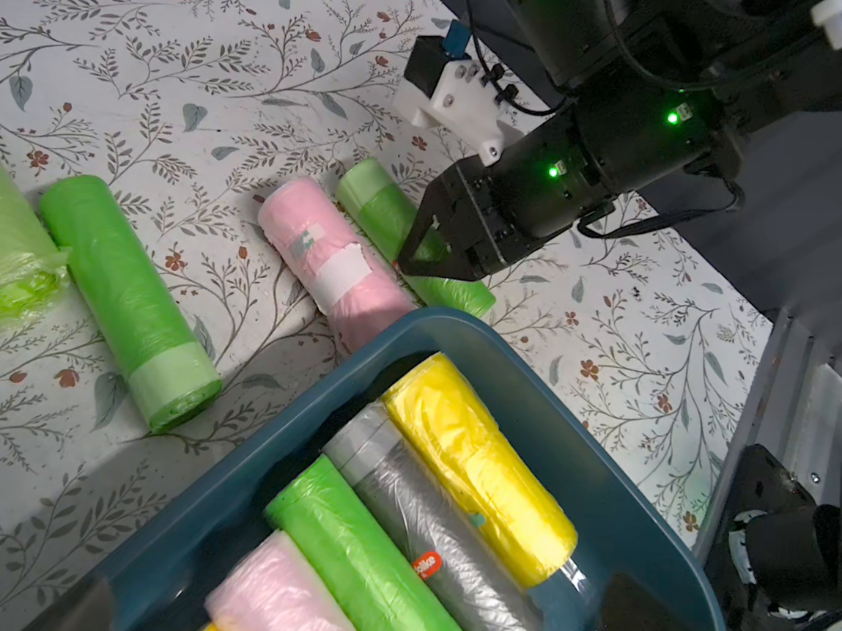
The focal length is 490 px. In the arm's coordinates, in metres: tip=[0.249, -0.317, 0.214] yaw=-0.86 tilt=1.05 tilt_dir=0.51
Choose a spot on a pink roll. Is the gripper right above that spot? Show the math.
Pink roll: pixel (277, 616)
Where the gripper would land: (244, 622)
Offset right in the image ~ 0.014 m
Offset up in the image ~ 0.002 m
Image right, in the arm's axes = (cos(yaw), sin(yaw)) = (cos(-0.86), sin(-0.86)) = (0.652, -0.758)
Image up, in the arm's axes = (-sin(yaw), cos(yaw)) = (0.758, 0.652)
Move = offset right * image right + offset up * image up = 0.014 * (0.652, -0.758) + 0.002 * (0.758, 0.652) = (0.011, -0.009) m
Goal = tip + move = (0.249, -0.317) + (0.011, -0.009) = (0.260, -0.326) m
Length of the move = sqrt(0.011**2 + (-0.009)**2) = 0.014 m
Lined up (within 0.02 m)? 0.014 < 0.02, so yes
